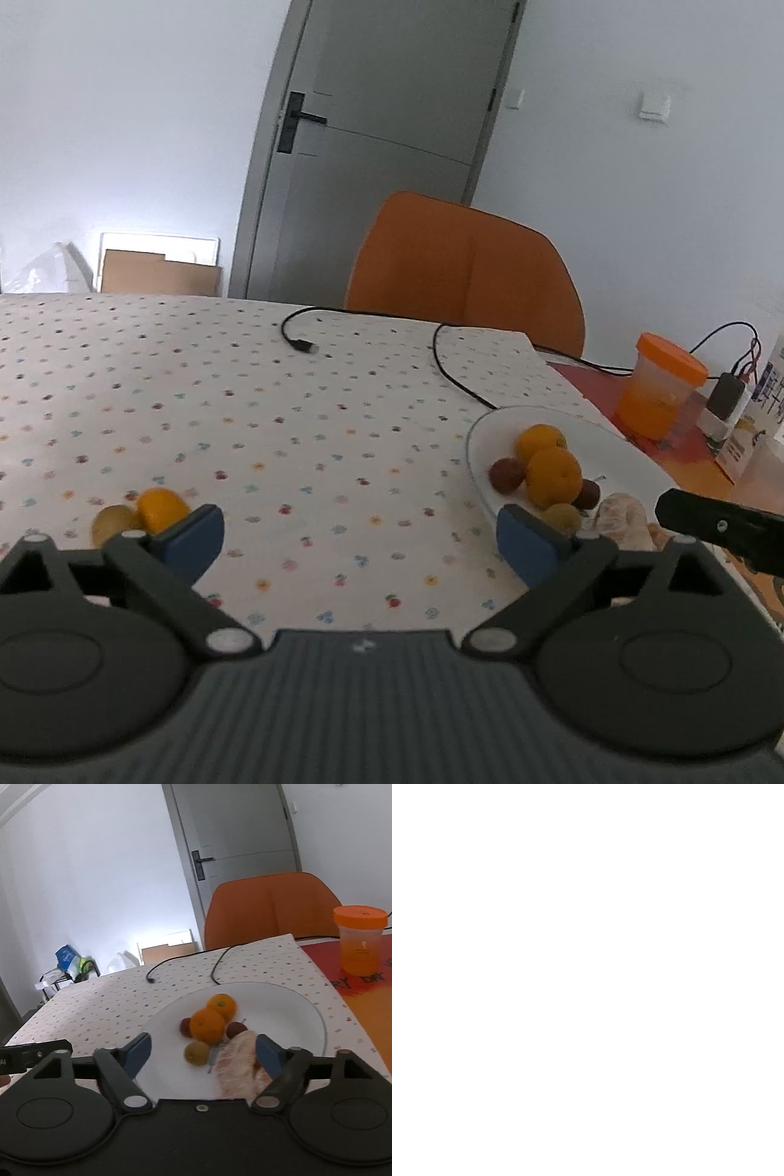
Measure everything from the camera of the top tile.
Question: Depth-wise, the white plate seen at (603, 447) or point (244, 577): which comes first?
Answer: point (244, 577)

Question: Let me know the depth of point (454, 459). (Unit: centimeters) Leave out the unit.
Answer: 32.8

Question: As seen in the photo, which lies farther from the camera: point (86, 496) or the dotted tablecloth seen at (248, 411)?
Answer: dotted tablecloth seen at (248, 411)

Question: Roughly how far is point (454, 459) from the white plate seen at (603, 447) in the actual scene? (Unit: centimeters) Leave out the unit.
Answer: 13.7

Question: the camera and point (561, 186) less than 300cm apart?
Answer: Yes

